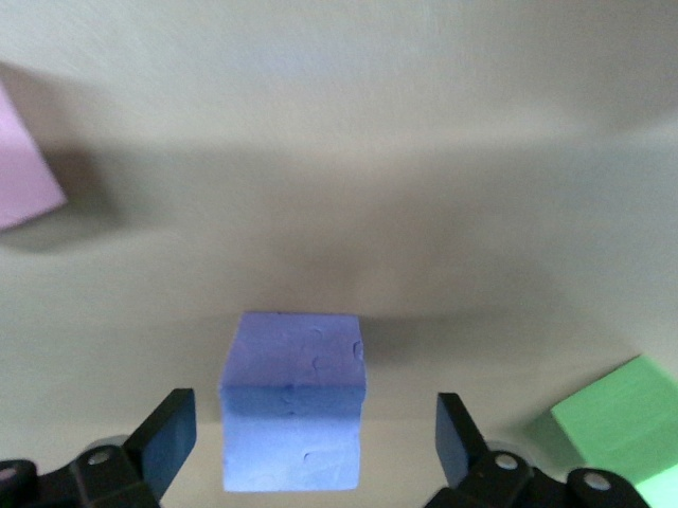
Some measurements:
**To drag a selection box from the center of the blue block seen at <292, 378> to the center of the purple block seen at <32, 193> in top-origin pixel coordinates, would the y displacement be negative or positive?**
Negative.

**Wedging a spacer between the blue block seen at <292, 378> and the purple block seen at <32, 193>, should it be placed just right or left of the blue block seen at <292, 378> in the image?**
Left.

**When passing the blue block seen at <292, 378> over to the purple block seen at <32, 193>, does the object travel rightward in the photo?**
No.

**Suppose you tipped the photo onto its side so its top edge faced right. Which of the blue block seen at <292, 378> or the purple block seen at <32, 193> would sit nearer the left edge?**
The blue block.

